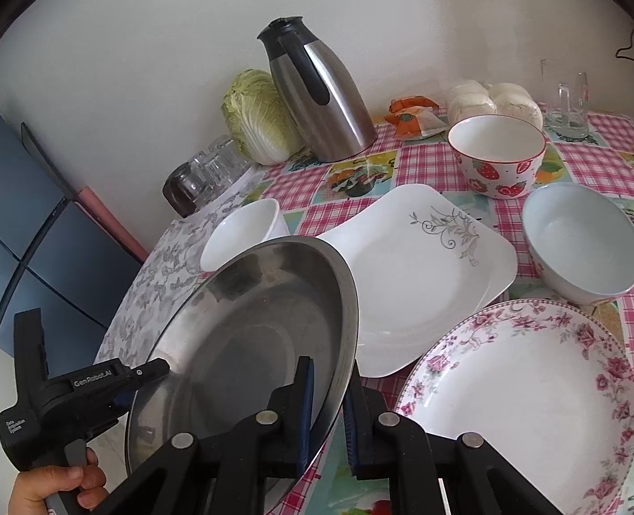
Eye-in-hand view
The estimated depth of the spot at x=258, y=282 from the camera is 21 cm.
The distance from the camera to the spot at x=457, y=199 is 28 cm.
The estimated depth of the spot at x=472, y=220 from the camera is 22 cm.
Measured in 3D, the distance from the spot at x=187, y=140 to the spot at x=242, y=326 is 80 cm.
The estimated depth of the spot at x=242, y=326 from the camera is 20 cm.
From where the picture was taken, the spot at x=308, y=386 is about 9 cm away.
